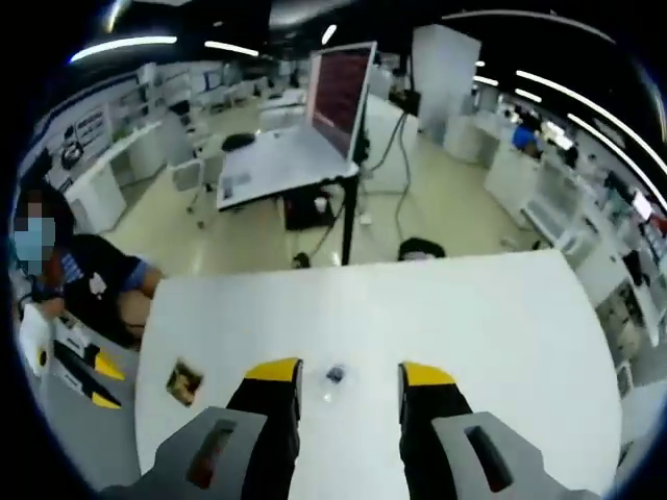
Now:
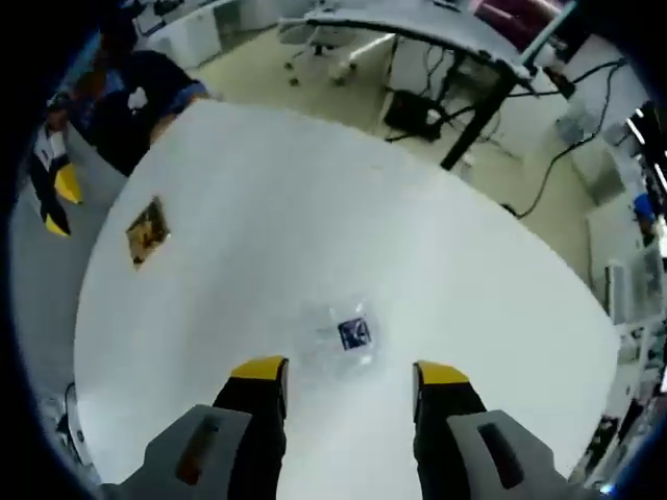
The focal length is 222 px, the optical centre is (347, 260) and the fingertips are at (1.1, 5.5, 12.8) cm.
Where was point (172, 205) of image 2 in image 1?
[194, 359]
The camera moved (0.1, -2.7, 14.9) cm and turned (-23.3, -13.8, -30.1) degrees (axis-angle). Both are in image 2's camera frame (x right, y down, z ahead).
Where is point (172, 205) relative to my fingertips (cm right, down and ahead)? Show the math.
Same point in image 1: (194, 359)
Lens distortion: too large to triangulate
Estimated depth ≈ 17.2 cm
Right of the camera ≈ -18.2 cm
Down from the camera ≈ -5.7 cm
Offset = (right, down, depth) − fingertips = (-18.2, -5.7, 17.2) − (1.1, 5.5, 12.8) = (-19.3, -11.2, 4.4) cm
If I closed now, would that point be between the fingertips? no
